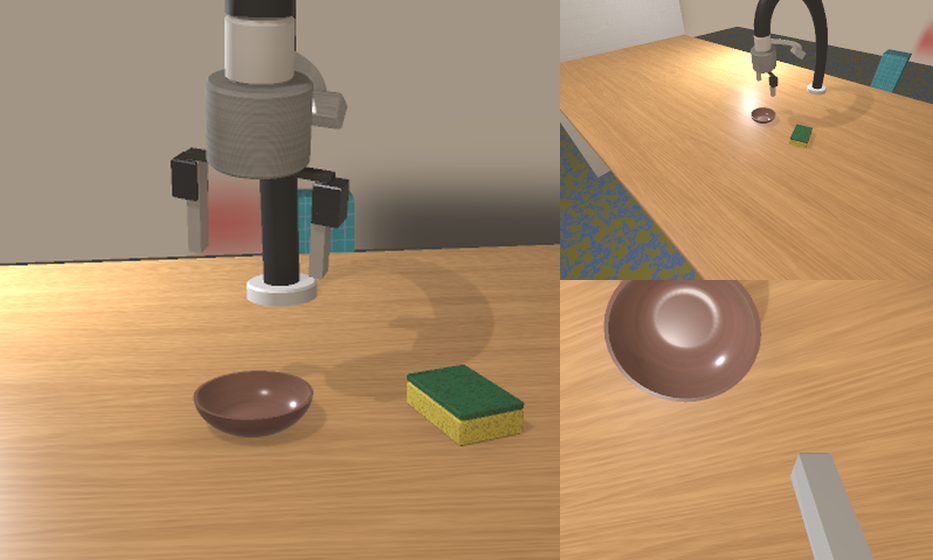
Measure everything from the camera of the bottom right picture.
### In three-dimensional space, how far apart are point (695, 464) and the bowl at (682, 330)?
~129 millimeters

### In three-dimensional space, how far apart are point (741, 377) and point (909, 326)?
~114 millimeters

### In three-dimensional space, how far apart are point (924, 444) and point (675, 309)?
~216 millimeters

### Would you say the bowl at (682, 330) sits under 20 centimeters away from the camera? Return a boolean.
False

